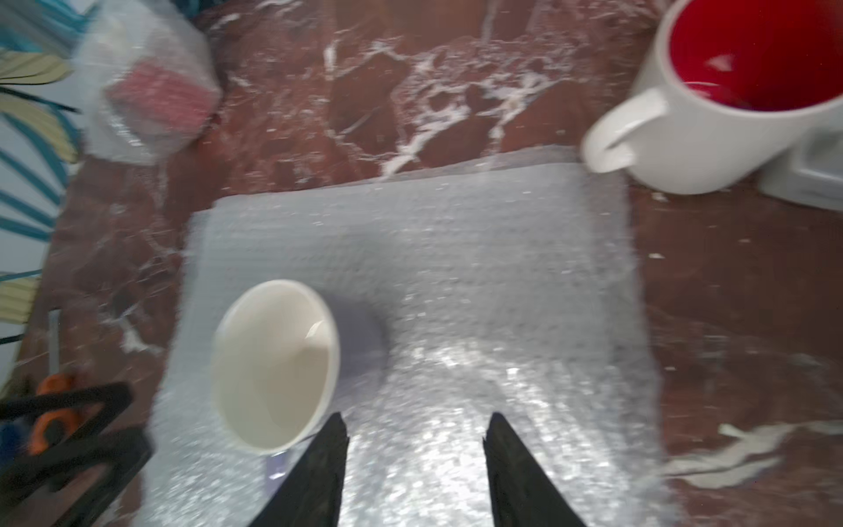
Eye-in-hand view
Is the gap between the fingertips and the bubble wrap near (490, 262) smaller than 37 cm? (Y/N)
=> Y
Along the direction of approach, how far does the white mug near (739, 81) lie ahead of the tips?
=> 155 mm
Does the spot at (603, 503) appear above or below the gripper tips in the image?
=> below
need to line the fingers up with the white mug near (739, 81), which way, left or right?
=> right
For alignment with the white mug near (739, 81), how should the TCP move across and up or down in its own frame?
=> right by 206 mm, then up by 99 mm
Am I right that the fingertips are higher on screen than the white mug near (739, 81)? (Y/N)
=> N
